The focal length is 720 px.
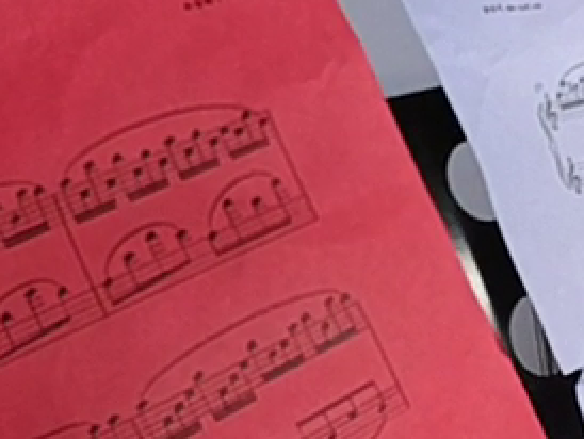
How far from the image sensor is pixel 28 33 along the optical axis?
150 mm

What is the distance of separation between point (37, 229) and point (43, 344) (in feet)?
0.07

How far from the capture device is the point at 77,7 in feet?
0.51

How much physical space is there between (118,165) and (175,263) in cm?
2.4

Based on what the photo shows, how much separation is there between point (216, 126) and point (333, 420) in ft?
0.23

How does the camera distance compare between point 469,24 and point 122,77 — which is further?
point 469,24

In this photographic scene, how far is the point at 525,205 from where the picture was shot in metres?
0.18

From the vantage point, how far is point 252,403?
14.5 cm

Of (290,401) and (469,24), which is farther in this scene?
(469,24)

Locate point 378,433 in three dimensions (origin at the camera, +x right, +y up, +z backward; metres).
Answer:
(0.018, -0.047, -0.152)

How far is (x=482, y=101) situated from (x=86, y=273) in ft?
0.35

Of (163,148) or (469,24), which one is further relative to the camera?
(469,24)

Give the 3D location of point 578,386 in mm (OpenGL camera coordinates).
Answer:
(72, -43, -169)

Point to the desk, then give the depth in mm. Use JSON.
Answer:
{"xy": [484, 229], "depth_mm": 172}

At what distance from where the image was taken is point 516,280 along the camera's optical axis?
6.74 inches

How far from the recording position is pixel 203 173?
0.506 ft

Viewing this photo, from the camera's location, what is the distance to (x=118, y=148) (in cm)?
15.0

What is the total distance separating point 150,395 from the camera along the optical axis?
13.9cm
